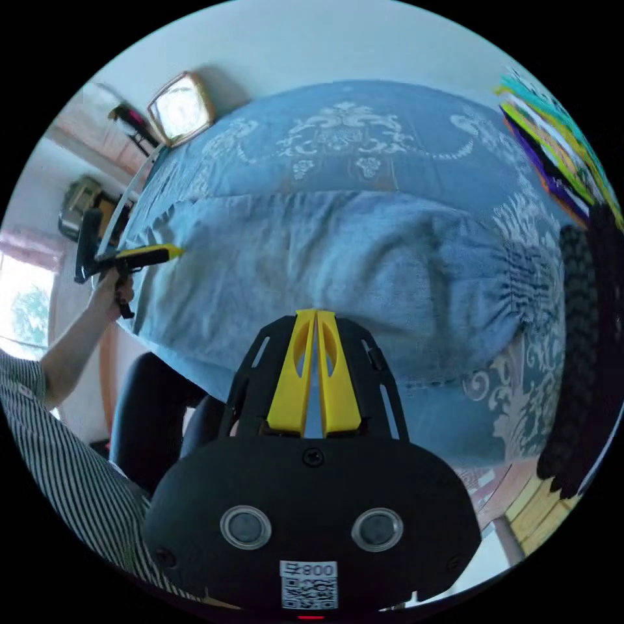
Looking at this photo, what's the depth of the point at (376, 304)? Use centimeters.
I'd estimate 18.2 cm.

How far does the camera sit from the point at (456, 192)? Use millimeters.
About 181 mm.

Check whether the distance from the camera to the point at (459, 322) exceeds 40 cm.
nope

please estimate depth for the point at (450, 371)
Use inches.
About 6.0 in from the camera.

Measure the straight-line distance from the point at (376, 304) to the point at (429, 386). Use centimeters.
They're about 10.4 cm apart.

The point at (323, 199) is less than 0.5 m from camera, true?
yep

